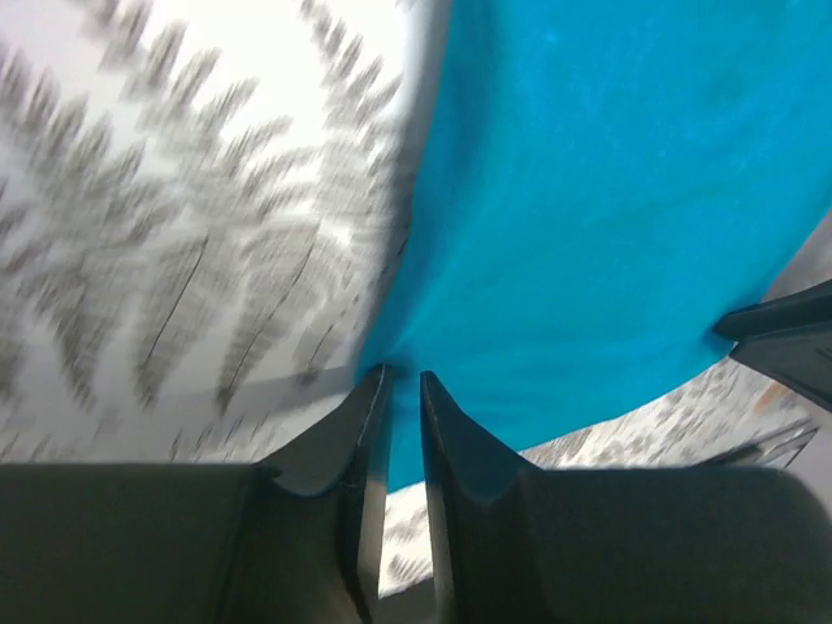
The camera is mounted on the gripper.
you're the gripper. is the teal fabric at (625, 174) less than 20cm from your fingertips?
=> Yes
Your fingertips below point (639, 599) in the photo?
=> No
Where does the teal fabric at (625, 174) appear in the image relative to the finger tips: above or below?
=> Above
